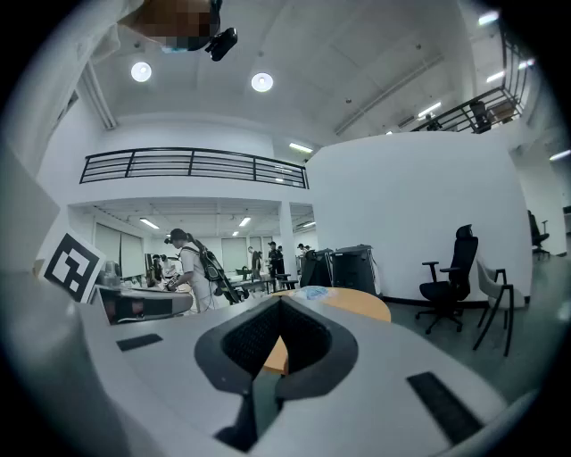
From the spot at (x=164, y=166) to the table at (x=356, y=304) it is 3.81 meters.
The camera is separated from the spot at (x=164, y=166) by 2.16 meters.
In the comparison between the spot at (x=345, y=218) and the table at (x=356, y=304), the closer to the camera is the table at (x=356, y=304).
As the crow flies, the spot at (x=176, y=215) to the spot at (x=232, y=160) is 2.23 meters.
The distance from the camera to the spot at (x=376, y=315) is 0.55 meters.
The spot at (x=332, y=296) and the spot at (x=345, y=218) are 2.05 meters apart.
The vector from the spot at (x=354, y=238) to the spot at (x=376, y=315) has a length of 2.10 meters.
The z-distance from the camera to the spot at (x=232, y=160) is 2.88 meters.
